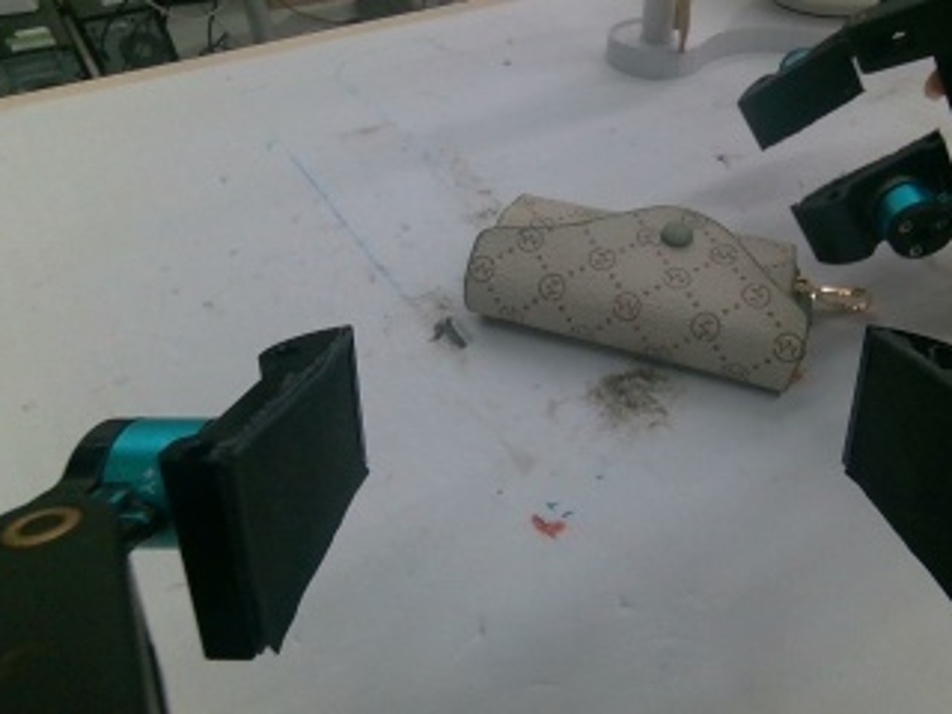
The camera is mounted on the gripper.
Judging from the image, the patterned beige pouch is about 10.6 cm long.
